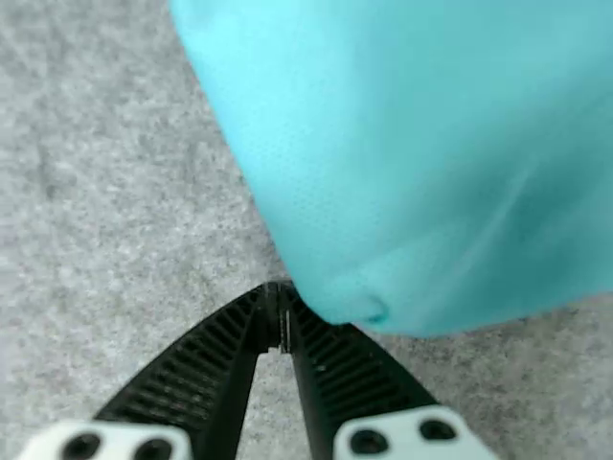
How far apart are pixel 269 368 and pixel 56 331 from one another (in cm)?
6.7

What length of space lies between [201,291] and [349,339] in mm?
50

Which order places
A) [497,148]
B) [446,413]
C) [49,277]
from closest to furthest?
[446,413], [497,148], [49,277]

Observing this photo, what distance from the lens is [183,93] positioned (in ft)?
0.355

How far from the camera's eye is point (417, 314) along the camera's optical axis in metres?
0.114

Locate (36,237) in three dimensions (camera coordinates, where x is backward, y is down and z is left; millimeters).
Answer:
(-123, 3, 73)

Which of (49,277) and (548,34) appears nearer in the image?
(548,34)

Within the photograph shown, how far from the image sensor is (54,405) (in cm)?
14.8

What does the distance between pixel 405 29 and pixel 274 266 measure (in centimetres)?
7.1

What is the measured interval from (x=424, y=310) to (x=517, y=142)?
47 mm

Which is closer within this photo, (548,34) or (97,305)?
(548,34)

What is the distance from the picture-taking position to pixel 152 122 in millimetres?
111

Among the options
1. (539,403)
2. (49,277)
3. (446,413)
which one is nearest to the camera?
(446,413)

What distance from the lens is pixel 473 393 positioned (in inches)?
5.88

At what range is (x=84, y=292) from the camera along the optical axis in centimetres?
13.0

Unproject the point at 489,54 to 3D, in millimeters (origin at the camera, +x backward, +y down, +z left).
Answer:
(-94, -37, -42)

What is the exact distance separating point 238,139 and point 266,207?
0.017 metres

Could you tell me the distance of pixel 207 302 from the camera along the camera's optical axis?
0.435 ft

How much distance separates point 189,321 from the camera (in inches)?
5.32

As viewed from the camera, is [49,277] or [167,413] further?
[49,277]

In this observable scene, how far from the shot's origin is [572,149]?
0.101 meters

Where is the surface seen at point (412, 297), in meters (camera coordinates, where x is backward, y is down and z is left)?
(-0.111, 0.018, -0.030)

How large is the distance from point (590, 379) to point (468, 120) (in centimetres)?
11.1
